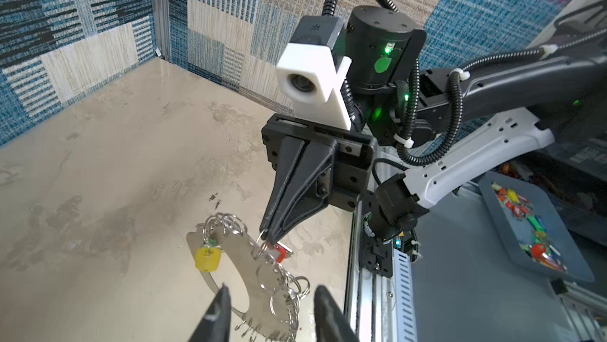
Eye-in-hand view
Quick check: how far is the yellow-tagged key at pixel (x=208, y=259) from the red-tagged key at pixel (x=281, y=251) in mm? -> approx. 73 mm
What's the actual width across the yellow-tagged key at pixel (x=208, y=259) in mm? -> approx. 23 mm
